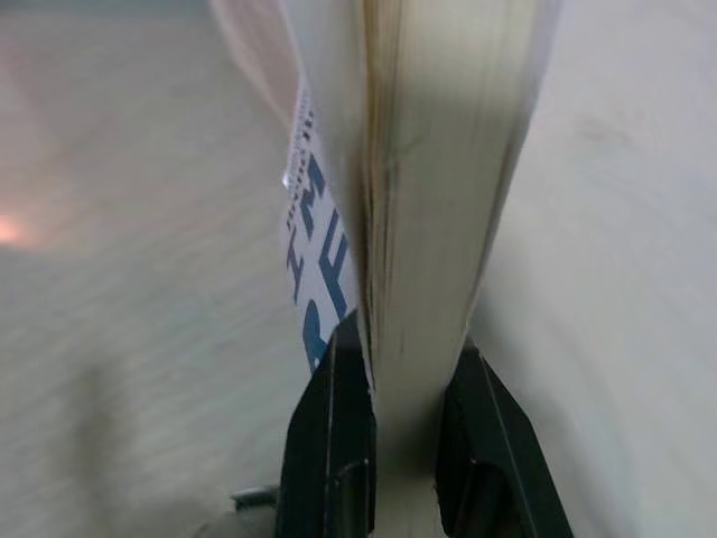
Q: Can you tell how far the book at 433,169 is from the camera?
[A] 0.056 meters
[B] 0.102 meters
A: [A] 0.056 meters
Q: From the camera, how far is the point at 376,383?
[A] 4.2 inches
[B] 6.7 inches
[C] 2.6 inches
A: [C] 2.6 inches
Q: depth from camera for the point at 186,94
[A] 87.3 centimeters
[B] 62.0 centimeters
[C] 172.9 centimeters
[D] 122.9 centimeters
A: [A] 87.3 centimeters
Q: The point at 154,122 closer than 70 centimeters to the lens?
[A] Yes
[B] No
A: [B] No
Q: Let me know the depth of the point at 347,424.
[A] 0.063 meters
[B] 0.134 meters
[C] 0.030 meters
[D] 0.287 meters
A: [A] 0.063 meters
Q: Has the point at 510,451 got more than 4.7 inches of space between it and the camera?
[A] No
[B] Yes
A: [A] No
